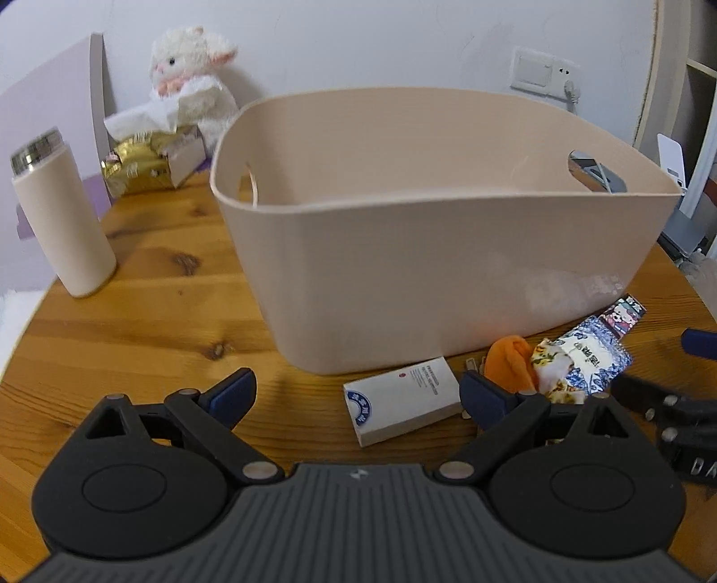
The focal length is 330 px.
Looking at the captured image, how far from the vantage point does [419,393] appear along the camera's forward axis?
16.2cm

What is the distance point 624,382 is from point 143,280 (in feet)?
1.172

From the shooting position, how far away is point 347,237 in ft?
0.346

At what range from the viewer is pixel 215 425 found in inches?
2.96

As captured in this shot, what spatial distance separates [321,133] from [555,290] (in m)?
0.217

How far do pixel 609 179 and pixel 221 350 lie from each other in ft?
2.274

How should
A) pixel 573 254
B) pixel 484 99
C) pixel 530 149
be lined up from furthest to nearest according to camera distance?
pixel 530 149 → pixel 484 99 → pixel 573 254

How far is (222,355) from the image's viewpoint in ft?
0.652

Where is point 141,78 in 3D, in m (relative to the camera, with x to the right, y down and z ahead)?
(-0.409, -0.402, 0.430)

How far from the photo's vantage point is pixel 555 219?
11.5cm

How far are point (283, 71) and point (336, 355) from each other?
0.530m

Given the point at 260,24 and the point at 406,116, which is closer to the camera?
the point at 406,116

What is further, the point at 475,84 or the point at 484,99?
the point at 475,84

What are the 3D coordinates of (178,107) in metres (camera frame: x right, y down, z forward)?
(-0.244, -0.250, 0.353)

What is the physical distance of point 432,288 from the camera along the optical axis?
13.2cm

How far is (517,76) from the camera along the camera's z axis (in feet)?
1.580

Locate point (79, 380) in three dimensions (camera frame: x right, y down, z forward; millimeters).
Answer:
(-206, 66, 176)

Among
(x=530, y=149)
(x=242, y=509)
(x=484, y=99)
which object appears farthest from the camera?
(x=530, y=149)

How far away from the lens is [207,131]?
0.419 m

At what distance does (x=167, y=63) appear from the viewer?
34.9 cm

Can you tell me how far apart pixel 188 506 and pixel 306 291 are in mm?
88

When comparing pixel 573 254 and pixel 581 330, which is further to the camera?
pixel 581 330

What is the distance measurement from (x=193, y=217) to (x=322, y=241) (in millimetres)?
278
